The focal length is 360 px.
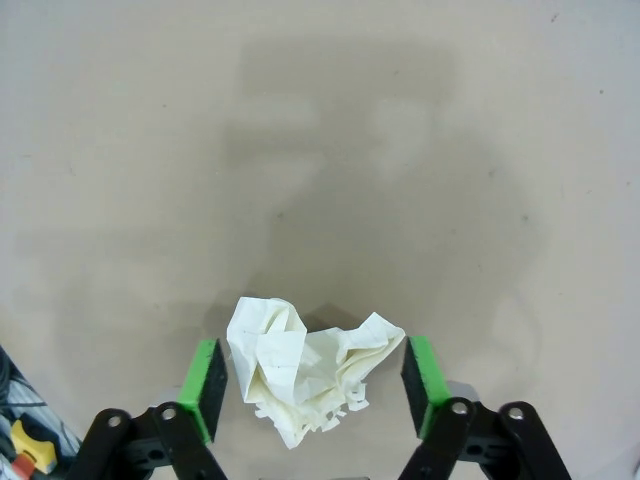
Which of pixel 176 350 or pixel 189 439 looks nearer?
pixel 189 439

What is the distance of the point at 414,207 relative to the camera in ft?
0.44

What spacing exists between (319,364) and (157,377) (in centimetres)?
10.0

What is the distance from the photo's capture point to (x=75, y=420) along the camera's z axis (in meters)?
0.20

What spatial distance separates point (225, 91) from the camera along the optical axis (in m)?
0.12

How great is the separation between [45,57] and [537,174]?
0.23 metres

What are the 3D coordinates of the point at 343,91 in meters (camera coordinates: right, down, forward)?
(0.008, -0.057, 0.122)

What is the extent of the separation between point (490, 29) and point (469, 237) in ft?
0.27

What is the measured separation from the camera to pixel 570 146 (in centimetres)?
12.1

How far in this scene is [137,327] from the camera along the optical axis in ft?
0.53

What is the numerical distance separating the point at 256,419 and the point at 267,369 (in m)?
0.09

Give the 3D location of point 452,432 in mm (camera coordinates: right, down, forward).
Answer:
(34, 47, 81)

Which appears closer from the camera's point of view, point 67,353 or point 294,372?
point 294,372

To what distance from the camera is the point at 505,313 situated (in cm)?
14.9

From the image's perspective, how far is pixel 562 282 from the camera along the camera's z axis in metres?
0.14

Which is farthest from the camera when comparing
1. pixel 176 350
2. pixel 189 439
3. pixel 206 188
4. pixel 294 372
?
pixel 176 350

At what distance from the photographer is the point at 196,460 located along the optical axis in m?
0.07
